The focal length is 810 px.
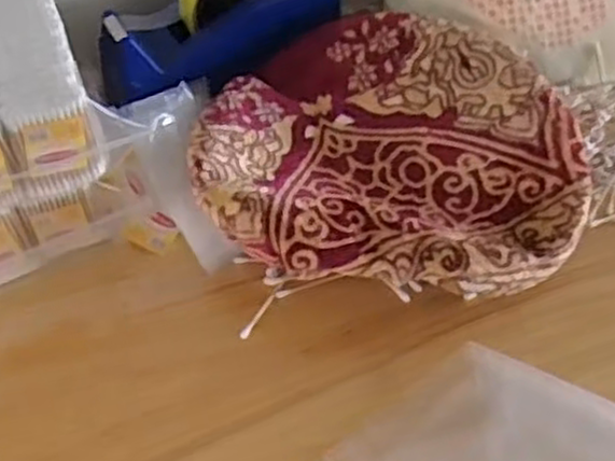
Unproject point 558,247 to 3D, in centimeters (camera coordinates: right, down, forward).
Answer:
(17.1, 1.1, 58.4)

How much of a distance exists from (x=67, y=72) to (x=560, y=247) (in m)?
0.35

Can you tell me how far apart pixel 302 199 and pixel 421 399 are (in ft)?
0.50

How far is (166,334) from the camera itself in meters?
0.57

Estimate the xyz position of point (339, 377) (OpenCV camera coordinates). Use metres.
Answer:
(0.021, 0.098, 0.549)

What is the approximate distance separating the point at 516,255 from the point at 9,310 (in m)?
0.36

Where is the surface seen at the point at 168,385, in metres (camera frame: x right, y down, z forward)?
(-0.094, 0.105, 0.546)

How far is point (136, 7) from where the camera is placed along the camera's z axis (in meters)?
0.71

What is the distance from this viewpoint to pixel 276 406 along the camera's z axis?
1.762 feet

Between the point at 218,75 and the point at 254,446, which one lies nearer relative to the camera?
the point at 254,446

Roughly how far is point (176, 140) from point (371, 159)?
0.15m

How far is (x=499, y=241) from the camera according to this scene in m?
0.58

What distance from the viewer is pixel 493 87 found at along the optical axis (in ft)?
2.08

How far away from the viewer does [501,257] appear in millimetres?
566

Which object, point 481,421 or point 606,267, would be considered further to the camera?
point 606,267

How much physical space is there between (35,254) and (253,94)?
208 mm

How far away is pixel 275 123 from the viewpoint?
24.76 inches

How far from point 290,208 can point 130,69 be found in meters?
0.19

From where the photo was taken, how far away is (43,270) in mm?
597

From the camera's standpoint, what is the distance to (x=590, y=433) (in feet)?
1.75

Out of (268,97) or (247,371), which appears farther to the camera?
(268,97)
